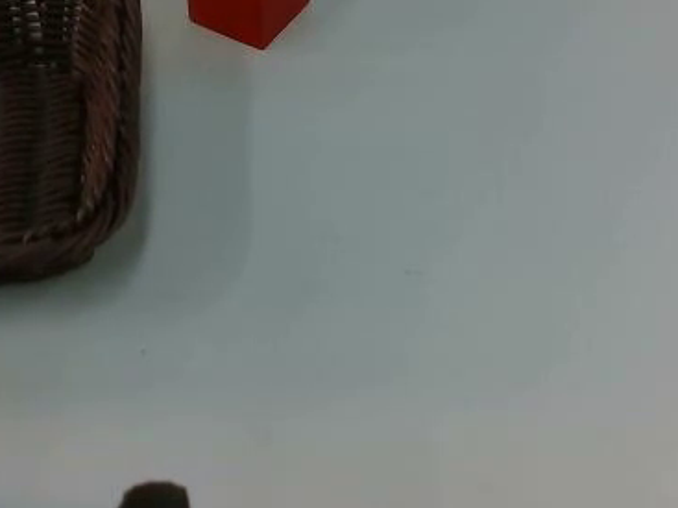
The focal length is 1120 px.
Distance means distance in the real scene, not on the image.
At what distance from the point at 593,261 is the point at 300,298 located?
128mm

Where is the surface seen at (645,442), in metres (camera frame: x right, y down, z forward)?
(0.116, 0.072, 0.444)

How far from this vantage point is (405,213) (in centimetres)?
51.8

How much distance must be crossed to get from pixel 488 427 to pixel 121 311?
0.16 metres

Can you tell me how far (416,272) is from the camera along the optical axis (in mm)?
496

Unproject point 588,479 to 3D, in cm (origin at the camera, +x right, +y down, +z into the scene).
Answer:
(9.2, 8.4, 43.3)

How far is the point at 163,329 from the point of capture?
1.554ft

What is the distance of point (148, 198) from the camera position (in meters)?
0.52

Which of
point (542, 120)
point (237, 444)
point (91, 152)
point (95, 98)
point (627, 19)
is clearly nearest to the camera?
point (237, 444)

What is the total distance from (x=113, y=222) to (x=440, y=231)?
152mm

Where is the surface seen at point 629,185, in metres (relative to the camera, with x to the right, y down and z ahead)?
(0.132, -0.031, 0.531)

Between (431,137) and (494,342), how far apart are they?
12.3 cm

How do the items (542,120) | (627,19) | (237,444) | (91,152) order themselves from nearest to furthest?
(237,444) → (91,152) → (542,120) → (627,19)

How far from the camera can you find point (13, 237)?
0.43 metres

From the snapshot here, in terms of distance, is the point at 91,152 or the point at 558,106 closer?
the point at 91,152

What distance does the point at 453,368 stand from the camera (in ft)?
1.52

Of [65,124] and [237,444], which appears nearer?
[237,444]

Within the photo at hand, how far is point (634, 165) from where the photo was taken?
0.54 m

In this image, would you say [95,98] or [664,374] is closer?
[664,374]

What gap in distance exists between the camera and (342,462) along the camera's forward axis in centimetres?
43.5

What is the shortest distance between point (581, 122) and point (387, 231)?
0.12m

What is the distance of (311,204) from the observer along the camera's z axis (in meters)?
0.52
